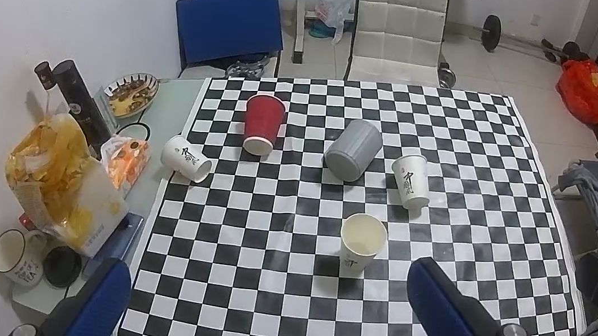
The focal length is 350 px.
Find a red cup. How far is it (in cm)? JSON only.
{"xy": [262, 126], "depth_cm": 71.0}
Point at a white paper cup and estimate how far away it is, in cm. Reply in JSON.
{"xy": [360, 243], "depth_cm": 51.2}
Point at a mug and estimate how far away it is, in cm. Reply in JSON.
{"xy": [14, 259], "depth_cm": 52.9}
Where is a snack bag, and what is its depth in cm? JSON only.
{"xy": [62, 183], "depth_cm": 48.8}
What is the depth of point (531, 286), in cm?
49.0
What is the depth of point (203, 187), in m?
0.70
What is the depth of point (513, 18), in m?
2.19
